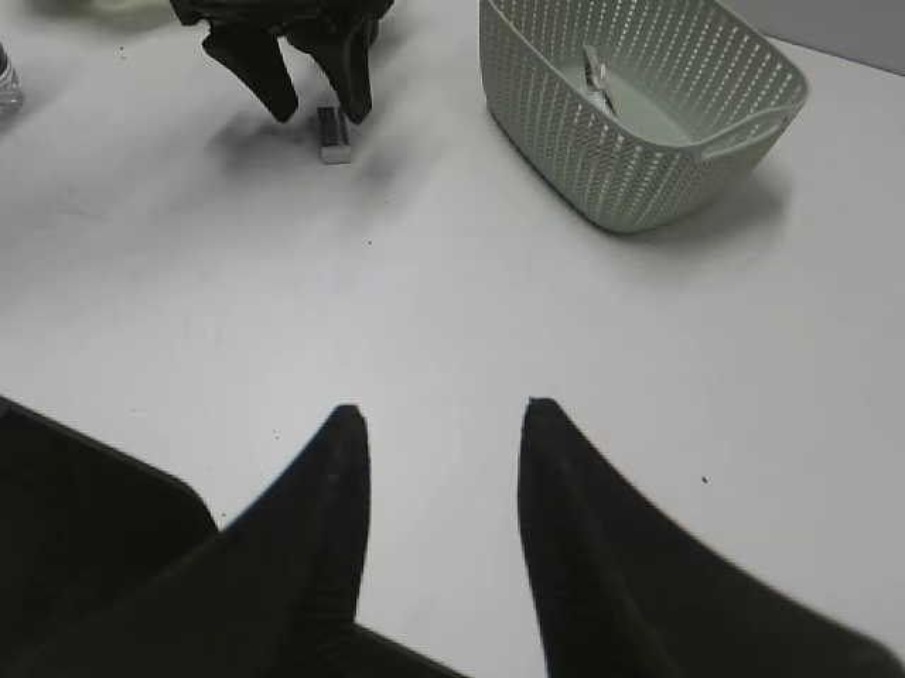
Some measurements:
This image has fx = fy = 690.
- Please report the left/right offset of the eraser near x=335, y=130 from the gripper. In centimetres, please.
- Maybe 7.2 cm to the left.
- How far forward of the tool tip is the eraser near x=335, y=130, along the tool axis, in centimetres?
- It's 40.1 cm.
